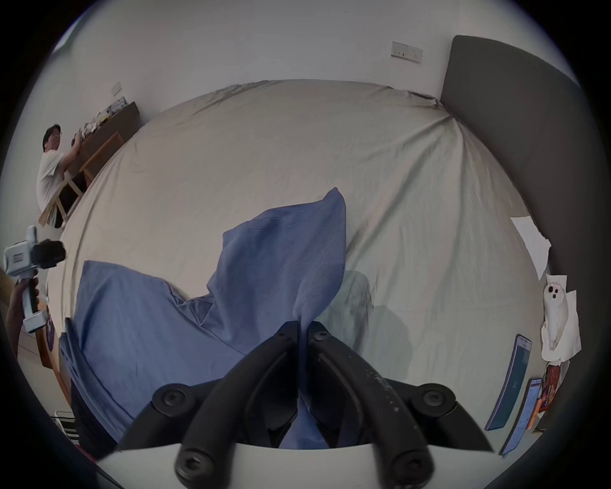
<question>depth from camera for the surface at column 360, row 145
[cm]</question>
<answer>33.2 centimetres</answer>
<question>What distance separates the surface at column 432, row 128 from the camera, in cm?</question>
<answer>40.2 centimetres</answer>
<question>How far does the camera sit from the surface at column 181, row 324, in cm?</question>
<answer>16.9 centimetres</answer>
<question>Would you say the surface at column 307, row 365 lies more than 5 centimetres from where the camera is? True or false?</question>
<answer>true</answer>
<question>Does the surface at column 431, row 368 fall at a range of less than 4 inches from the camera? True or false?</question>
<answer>false</answer>
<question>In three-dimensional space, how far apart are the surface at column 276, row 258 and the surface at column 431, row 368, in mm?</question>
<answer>214 millimetres</answer>
